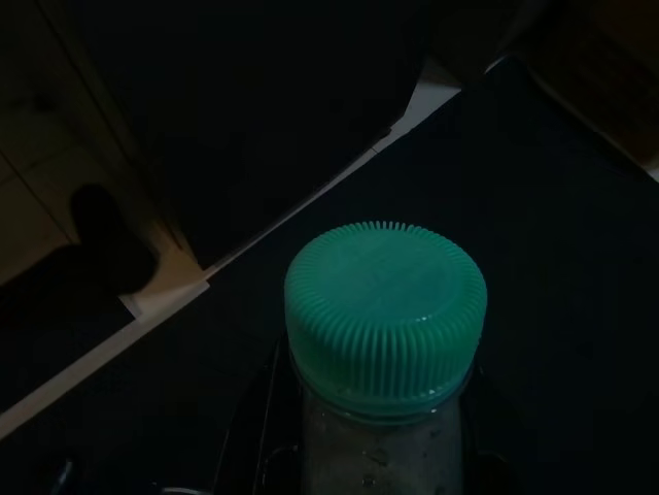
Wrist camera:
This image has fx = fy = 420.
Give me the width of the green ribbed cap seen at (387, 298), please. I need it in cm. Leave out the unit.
3.2
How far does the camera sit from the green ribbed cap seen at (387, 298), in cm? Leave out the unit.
6.5
